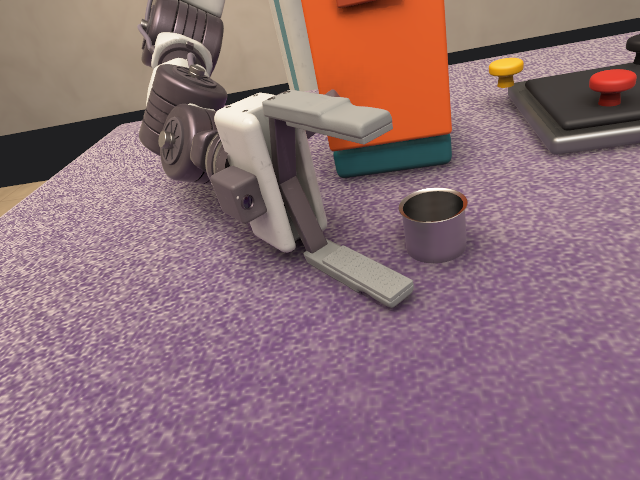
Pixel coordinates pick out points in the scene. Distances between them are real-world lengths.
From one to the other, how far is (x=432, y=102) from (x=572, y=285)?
20.3 centimetres

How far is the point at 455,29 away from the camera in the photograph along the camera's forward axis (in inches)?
139.49

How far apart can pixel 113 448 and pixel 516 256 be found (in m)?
0.278

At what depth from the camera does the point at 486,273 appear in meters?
0.309

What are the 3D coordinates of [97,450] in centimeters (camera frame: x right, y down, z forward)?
(-12.3, 11.7, 25.5)

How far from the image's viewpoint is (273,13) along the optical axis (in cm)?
101.7

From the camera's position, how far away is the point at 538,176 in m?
0.398

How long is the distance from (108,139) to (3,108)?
4.550m

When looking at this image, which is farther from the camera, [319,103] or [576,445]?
[319,103]

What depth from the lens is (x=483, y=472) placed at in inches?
7.97

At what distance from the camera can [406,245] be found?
0.344 metres

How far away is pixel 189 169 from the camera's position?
40.1 cm

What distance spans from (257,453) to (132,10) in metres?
4.272

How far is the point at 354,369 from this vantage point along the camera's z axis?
265 millimetres

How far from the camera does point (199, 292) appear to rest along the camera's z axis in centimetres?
35.9

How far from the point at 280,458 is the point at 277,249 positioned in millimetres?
189

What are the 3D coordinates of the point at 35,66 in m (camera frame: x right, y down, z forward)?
(-2.523, -1.539, 4.075)

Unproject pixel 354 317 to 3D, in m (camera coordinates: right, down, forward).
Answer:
(0.023, 0.051, 0.300)

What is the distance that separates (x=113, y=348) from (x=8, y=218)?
1.195ft

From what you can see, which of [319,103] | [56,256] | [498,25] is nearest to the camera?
[319,103]

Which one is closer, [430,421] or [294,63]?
[430,421]

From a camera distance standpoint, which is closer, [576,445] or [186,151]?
[576,445]

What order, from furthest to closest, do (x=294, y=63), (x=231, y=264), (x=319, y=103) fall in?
(x=294, y=63), (x=231, y=264), (x=319, y=103)
